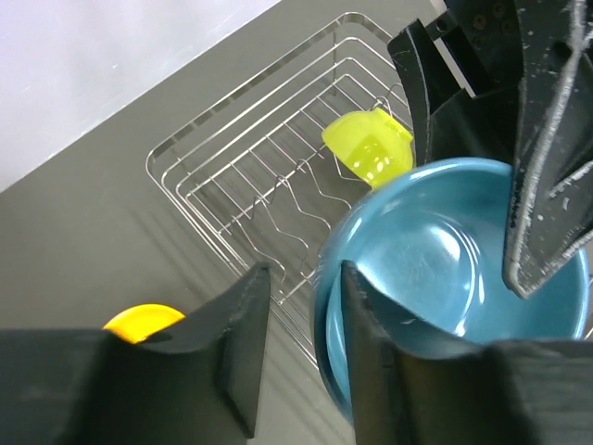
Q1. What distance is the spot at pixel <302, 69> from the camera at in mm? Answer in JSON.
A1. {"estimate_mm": 526}

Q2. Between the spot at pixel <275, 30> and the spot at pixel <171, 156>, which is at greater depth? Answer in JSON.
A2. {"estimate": "spot at pixel <275, 30>"}

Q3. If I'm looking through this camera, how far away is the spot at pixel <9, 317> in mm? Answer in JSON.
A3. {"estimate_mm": 411}

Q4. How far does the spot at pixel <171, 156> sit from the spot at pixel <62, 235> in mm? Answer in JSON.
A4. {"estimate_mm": 166}

